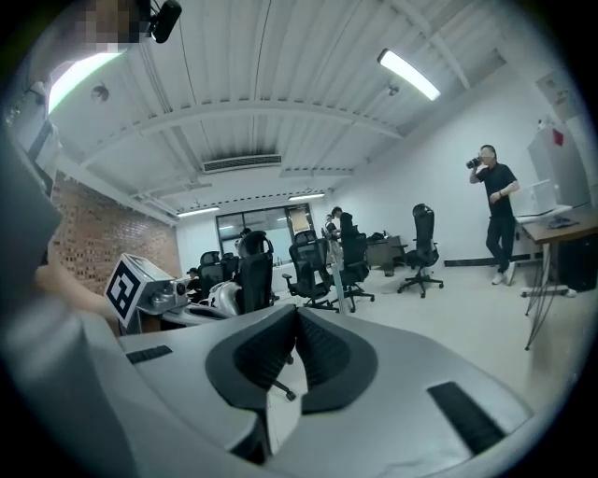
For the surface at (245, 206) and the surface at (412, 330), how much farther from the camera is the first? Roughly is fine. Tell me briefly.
Estimated 11 feet.
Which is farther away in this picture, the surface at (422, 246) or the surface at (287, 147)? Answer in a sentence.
I'd go with the surface at (287, 147).
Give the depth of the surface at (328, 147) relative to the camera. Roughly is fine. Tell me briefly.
9 feet or so.
